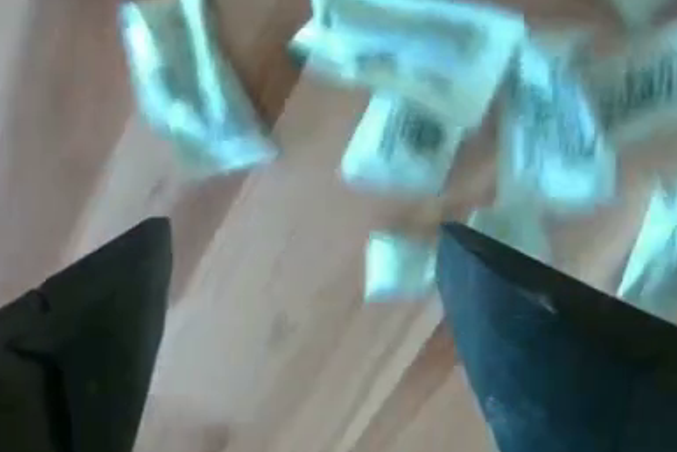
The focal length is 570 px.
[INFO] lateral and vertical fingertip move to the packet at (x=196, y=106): Left by 3.1 cm; up by 0.6 cm
